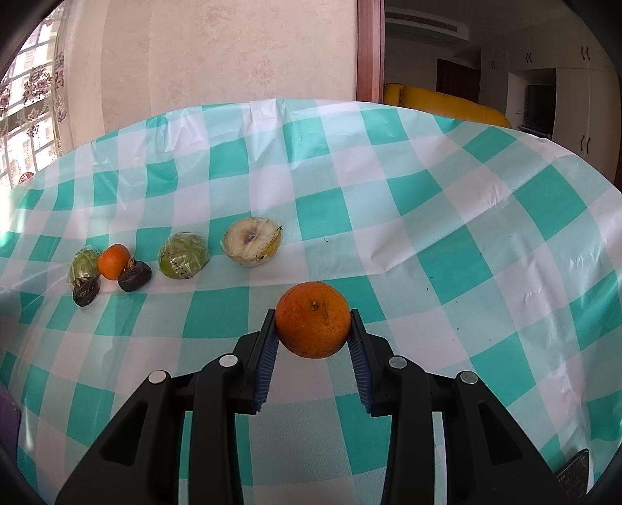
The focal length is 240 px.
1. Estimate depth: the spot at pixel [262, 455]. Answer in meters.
0.103 meters from the camera.
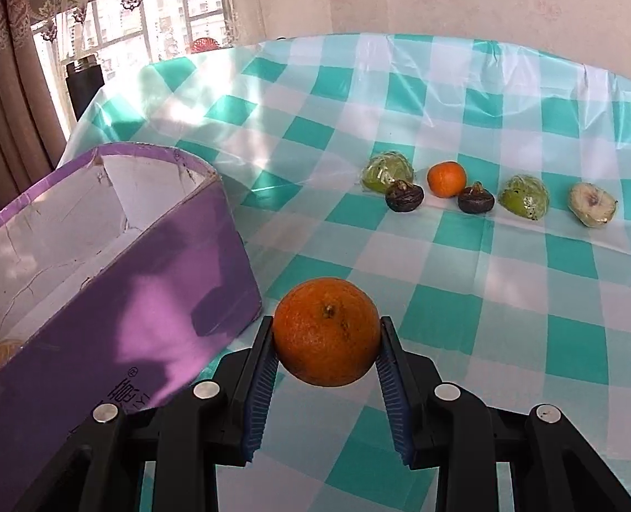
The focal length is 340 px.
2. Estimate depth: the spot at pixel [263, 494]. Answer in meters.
0.158 meters from the camera.
